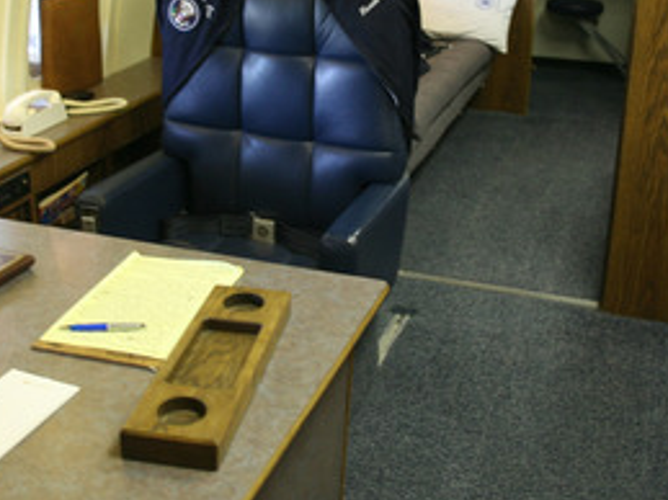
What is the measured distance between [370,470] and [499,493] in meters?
0.39

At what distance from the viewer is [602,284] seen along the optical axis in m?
4.12

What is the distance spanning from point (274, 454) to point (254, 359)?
0.23m

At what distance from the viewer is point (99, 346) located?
1.96 metres

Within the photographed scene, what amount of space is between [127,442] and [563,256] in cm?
329

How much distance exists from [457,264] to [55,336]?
2736 mm

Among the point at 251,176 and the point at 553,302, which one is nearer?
the point at 251,176

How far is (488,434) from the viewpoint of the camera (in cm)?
326

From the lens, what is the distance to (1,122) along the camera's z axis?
341 centimetres

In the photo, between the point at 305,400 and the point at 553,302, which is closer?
the point at 305,400

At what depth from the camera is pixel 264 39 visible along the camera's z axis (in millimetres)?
3172

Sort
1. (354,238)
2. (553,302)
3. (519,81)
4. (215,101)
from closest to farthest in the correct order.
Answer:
(354,238)
(215,101)
(553,302)
(519,81)

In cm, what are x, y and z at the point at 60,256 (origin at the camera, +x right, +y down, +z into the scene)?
(-67, 1, 240)

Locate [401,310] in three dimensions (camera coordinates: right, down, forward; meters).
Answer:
(0.26, 0.24, 4.03)

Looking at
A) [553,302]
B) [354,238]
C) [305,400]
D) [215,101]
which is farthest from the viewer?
[553,302]

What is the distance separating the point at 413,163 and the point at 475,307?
1335 millimetres

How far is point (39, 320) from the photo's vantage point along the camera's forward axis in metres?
2.09

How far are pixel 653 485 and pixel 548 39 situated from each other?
216 inches

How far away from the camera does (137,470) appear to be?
5.33ft

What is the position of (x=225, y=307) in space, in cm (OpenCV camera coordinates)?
(-23, 12, 205)

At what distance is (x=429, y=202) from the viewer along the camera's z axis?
206 inches

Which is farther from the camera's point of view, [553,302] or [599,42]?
[599,42]

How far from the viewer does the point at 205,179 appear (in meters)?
3.37
